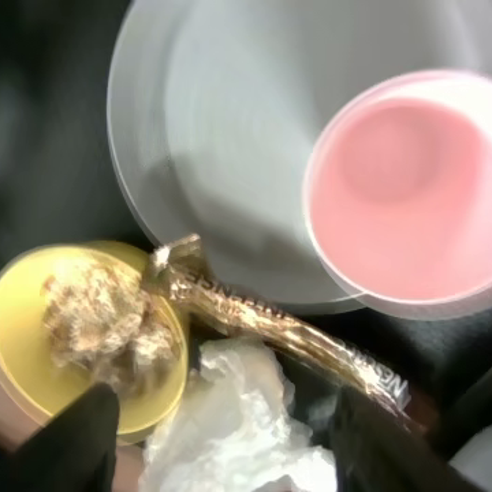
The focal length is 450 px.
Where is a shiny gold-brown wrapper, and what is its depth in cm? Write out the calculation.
Pixel: (178, 279)
Opposite edges: (154, 252), (407, 399)
Apparent size = √((407 − 154)² + (399 − 252)²) = 293 px
Physical size ≈ 15.0 cm
Distance = focal length × physical size ÷ apparent size = 450 × 15.0 ÷ 293 = 23.0 cm
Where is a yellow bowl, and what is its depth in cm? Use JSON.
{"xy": [41, 384], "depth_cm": 27.0}
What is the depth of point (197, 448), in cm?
21.1
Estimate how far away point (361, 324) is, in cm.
25.5
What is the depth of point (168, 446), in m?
0.209
